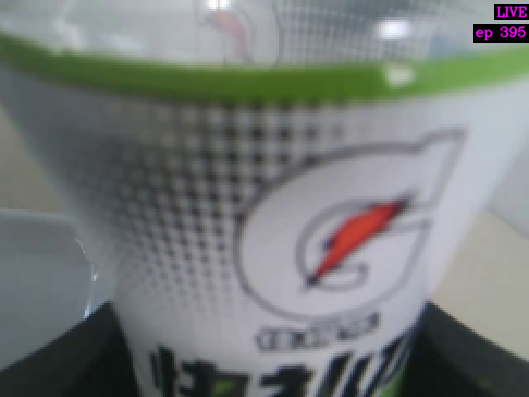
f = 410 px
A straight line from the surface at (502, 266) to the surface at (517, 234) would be 56 millimeters long.
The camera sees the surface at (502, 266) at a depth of 291 millimeters.
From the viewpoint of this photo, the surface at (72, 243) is 196 millimeters away.
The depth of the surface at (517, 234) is 331 millimeters.
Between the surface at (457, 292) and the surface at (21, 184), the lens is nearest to the surface at (21, 184).
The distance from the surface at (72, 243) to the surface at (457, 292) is 223 millimeters.
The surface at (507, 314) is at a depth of 252 millimeters.
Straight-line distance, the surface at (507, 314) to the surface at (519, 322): 8 millimeters.
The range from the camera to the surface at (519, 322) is 249 millimeters.
